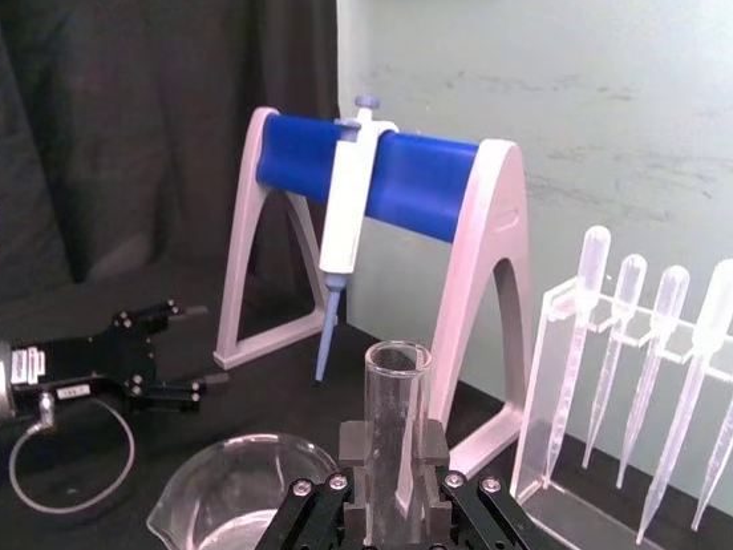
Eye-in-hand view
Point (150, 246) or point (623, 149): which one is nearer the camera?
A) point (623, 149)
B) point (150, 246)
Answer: A
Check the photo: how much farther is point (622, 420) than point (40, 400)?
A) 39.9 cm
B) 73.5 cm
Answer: A
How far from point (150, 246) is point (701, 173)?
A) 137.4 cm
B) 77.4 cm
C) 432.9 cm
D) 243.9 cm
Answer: B
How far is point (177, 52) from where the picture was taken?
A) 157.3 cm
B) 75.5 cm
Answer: B
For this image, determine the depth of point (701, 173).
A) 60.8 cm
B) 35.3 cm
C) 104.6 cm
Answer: A
